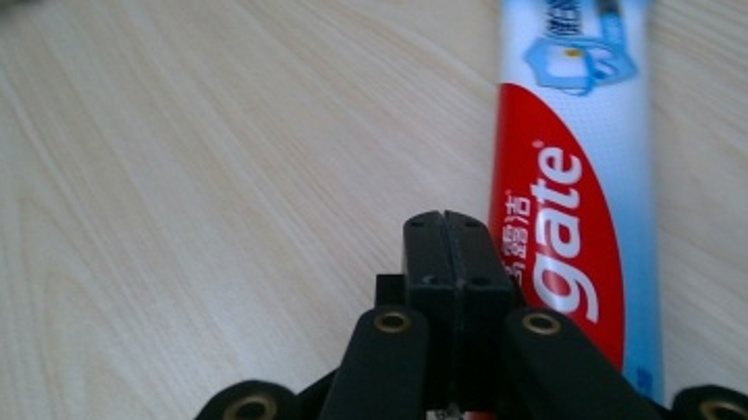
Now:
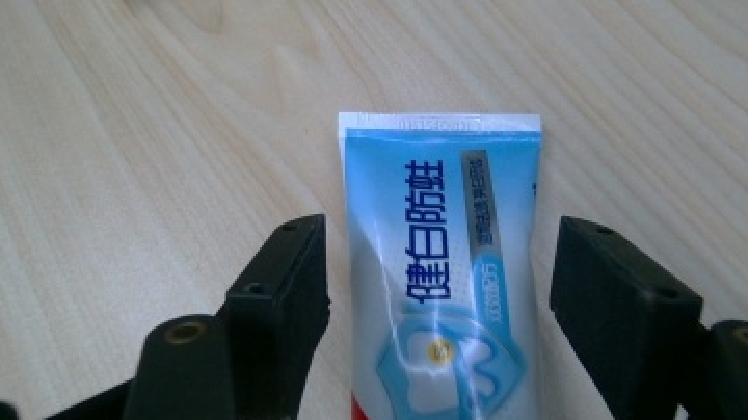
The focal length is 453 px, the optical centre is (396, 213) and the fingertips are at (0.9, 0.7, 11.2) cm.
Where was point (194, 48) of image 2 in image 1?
out of view
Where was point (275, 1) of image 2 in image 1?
out of view
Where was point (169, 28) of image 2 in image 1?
out of view
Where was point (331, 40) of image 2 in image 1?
out of view
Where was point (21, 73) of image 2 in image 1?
[202, 13]
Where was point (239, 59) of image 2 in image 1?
out of view
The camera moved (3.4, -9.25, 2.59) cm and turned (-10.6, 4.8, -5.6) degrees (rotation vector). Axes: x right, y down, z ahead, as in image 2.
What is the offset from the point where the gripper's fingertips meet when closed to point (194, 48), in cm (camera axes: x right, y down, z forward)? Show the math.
Match in image 1: out of view, so can't triangulate
Estimated depth ≈ 15.8 cm
Right of the camera = (x - centre x) * depth / focal length = (194 - 396) * 15.8 / 453 = -7.0 cm
Down from the camera = (y - centre y) * depth / focal length = (48 - 213) * 15.8 / 453 = -5.8 cm
Offset = (right, down, depth) - fingertips = (-7.0, -5.8, 15.8) - (0.9, 0.7, 11.2) = (-7.9, -6.5, 4.6) cm
Between the fingers? no
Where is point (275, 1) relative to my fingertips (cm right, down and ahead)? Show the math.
Match in image 1: out of view, so can't triangulate
Estimated depth ≈ 16.3 cm
Right of the camera = (x - centre x) * depth / focal length = (275 - 396) * 16.3 / 453 = -4.4 cm
Down from the camera = (y - centre y) * depth / focal length = (1 - 213) * 16.3 / 453 = -7.6 cm
Offset = (right, down, depth) - fingertips = (-4.4, -7.6, 16.3) - (0.9, 0.7, 11.2) = (-5.3, -8.3, 5.1) cm
Between the fingers? no
